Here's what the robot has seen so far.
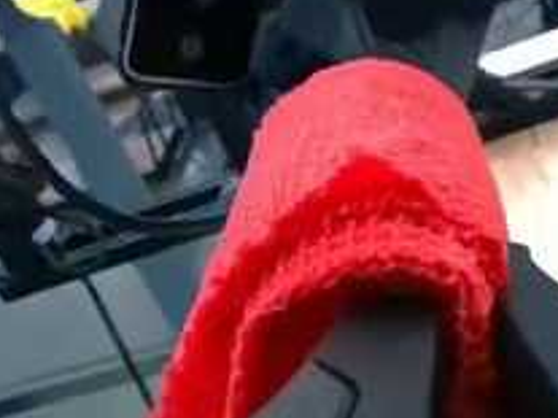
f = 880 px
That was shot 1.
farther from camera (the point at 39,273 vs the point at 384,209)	the point at 39,273
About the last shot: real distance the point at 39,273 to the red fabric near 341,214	0.779 m
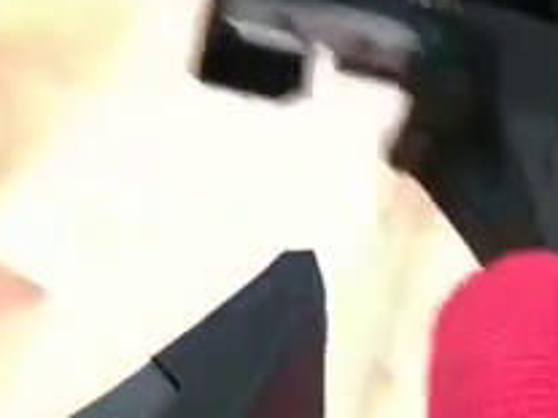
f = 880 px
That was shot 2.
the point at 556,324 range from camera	0.141 m
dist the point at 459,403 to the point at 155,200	0.330 m
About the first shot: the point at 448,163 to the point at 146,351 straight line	2.071 m
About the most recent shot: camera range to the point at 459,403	0.145 m
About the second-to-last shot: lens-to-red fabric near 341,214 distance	0.097 m
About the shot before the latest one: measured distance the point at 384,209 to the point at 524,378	0.025 m
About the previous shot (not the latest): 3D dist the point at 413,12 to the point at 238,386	0.154 m
